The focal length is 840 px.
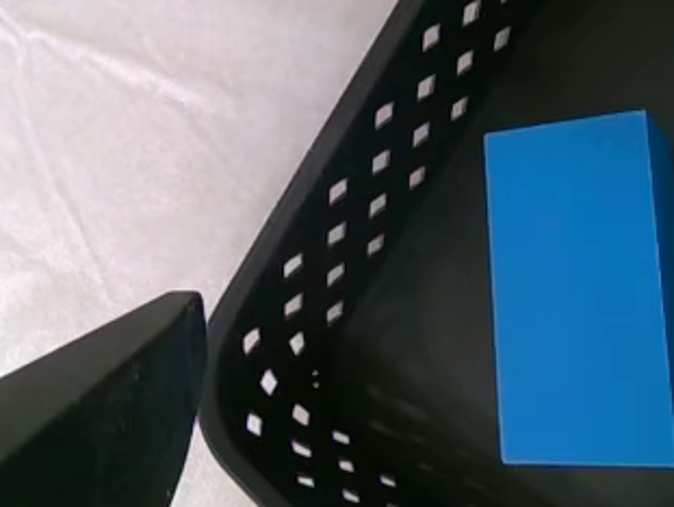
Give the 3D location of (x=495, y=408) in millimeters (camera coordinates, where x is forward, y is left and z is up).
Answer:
(247, -46, -45)

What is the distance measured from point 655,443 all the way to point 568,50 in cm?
11.9

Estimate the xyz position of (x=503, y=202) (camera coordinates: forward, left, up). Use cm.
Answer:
(20.4, -4.1, 1.3)

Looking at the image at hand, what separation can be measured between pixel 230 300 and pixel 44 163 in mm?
160

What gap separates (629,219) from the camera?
189mm

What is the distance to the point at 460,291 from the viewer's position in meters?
0.255

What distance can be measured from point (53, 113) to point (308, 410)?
0.175 meters

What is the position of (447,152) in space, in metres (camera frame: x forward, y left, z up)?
(0.257, -0.034, 0.031)

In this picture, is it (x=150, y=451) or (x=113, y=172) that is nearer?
(x=150, y=451)

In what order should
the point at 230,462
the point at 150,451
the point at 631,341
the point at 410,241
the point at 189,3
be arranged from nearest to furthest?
the point at 150,451
the point at 631,341
the point at 230,462
the point at 410,241
the point at 189,3

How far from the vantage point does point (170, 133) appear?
316mm

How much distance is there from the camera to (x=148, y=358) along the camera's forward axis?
90 mm

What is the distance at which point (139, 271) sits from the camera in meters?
0.316

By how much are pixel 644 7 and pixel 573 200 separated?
7.8 centimetres

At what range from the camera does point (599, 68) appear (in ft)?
0.784

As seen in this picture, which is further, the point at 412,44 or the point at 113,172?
the point at 113,172

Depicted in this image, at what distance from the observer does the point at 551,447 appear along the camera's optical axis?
0.195 m

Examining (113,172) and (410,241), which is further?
(113,172)

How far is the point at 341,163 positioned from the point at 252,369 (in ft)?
0.203

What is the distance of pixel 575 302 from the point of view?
19.4 cm

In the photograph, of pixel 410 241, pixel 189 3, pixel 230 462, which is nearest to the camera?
pixel 230 462

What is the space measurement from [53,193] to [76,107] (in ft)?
0.117

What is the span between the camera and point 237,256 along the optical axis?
0.296m
